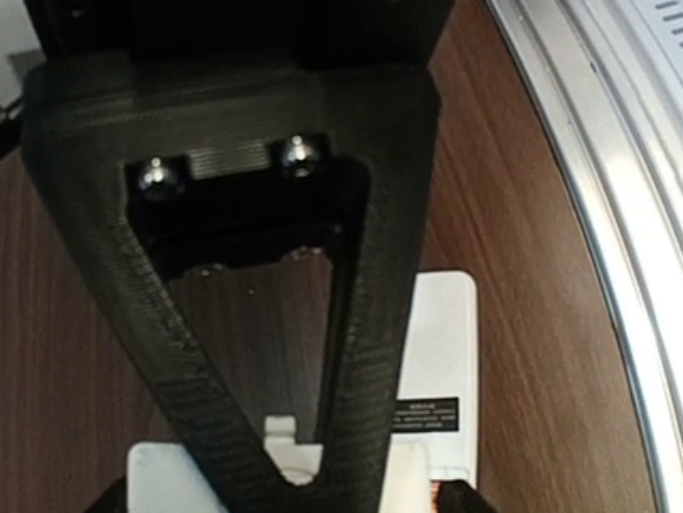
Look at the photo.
Compared to the point at column 614, row 34, how much farther from the lens is the point at column 12, row 406 (inches)?
Answer: 2.7 in farther.
Compared to the point at column 128, row 194, how much farther from the lens is the point at column 488, row 22 (inches)?
Answer: 10.8 in farther.
Compute the depth of the point at column 397, row 364 in camera coordinates. Answer in inches.
Answer: Maybe 3.3 in.
Please tell me the depth of the point at column 90, row 258 as seen from the camera. Answer in inches.
Answer: 2.9 in, roughly.
Find the depth of the point at column 204, row 411. Answer in inches.
Answer: About 3.0 in from the camera.
